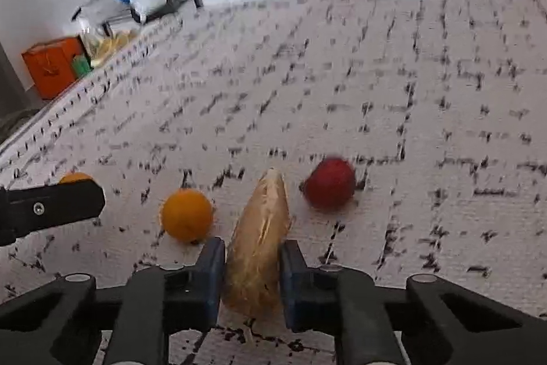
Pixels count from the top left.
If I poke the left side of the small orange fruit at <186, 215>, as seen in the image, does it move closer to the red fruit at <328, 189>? yes
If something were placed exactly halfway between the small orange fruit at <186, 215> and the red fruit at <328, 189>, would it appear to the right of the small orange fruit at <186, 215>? yes
